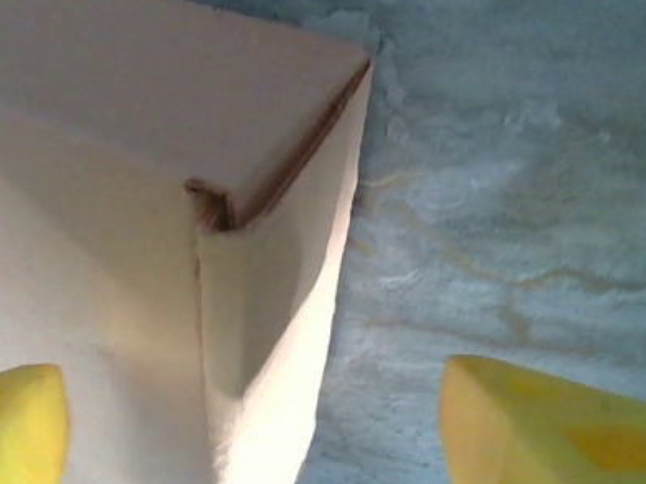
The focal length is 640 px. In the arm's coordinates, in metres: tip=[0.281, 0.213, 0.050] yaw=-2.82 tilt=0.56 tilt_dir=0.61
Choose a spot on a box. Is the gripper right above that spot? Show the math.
Box: at (40, 164)
Where the gripper would land: (254, 391)
Offset right in the picture ≈ -0.025 m
Offset up in the picture ≈ 0.036 m
Picture right, in the arm's axes = (cos(yaw), sin(yaw)) = (cos(-2.82), sin(-2.82)) = (-0.949, -0.316)
Picture up, in the arm's axes = (-sin(yaw), cos(yaw)) = (0.316, -0.949)
Move = offset right · picture right + offset up · picture up = -0.025 · (-0.949, -0.316) + 0.036 · (0.316, -0.949) = (0.035, -0.026) m
Target = tip + move = (0.281, 0.213) + (0.035, -0.026) = (0.316, 0.187) m
Length of the move = √(0.035² + (-0.026)²) = 0.044 m
Lined up (within 0.02 m)? 0.044 ≥ 0.02, so no
